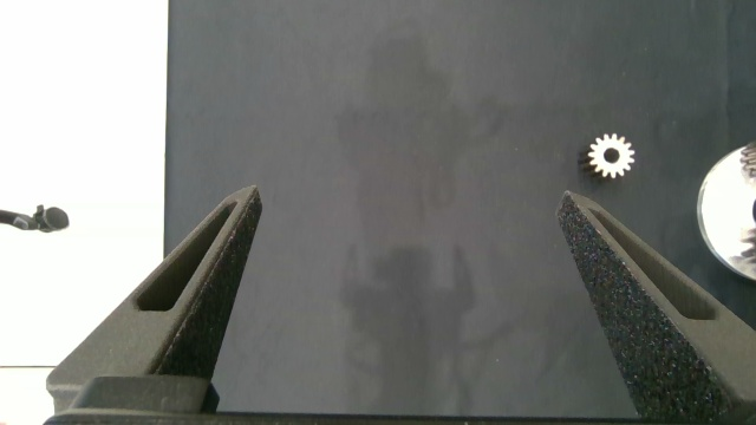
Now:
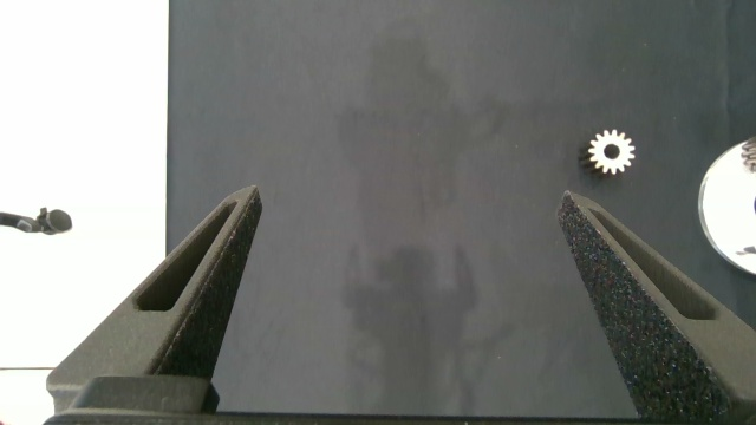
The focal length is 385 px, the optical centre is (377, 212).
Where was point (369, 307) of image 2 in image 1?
[367, 308]
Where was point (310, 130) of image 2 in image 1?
[309, 130]
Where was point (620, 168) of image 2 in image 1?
[620, 172]
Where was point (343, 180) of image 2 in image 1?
[342, 180]
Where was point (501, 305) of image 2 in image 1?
[499, 307]
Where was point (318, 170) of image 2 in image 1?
[317, 171]
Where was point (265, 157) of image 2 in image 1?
[264, 157]
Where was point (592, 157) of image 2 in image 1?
[592, 161]
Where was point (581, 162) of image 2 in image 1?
[581, 165]
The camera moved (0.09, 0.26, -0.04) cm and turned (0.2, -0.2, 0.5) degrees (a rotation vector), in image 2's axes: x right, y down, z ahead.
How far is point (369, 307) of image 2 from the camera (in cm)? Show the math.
In image 1: (367, 308)
Lens distortion: small
Corrected for the turn = (367, 308) rotated by (-0.2, 0.2, -0.5) degrees = (369, 309)
Disparity in y = 309 - 307 = 2 px, too small to triangulate
Depth ~ 40.1 cm
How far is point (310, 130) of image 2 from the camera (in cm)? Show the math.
In image 1: (309, 130)
Lens distortion: small
Corrected for the turn = (309, 130) rotated by (-0.2, 0.2, -0.5) degrees = (310, 132)
Disparity in y = 132 - 130 = 2 px, too small to triangulate
Depth ~ 41.8 cm
